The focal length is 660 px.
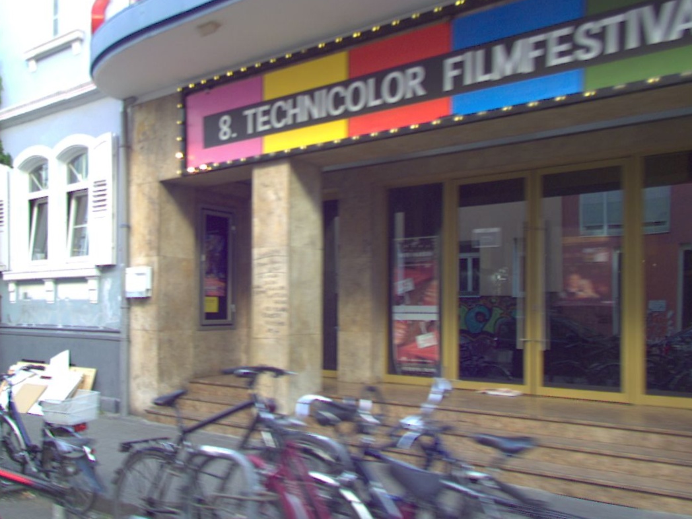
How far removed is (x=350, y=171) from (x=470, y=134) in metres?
2.41

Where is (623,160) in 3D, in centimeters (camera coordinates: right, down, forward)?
(276, -96, 728)

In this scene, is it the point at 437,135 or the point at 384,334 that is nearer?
the point at 437,135

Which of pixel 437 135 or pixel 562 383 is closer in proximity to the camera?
pixel 437 135

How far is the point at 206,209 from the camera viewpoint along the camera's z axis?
890 cm

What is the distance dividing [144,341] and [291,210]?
8.72ft

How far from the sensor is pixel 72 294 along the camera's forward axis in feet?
29.4

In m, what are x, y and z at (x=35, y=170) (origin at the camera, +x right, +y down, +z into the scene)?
(-5.00, -1.43, 10.11)

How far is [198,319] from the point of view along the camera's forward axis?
865 cm

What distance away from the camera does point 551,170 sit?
24.9 ft

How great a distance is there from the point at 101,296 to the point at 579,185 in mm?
12124

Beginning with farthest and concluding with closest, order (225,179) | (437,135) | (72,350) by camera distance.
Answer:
1. (72,350)
2. (225,179)
3. (437,135)

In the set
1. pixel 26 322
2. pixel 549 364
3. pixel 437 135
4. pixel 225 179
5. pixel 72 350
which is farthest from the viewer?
pixel 26 322

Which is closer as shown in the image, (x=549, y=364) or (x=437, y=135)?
(x=437, y=135)

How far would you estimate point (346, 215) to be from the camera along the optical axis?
8612mm

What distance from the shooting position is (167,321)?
802cm

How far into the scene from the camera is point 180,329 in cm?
821

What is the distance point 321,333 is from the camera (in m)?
7.34

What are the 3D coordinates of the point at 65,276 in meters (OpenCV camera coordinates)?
(-4.01, 0.23, 8.97)

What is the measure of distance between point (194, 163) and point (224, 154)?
1.63 ft

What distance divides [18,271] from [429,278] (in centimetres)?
634

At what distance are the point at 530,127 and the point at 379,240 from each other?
8.81ft

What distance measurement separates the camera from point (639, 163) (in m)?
7.21
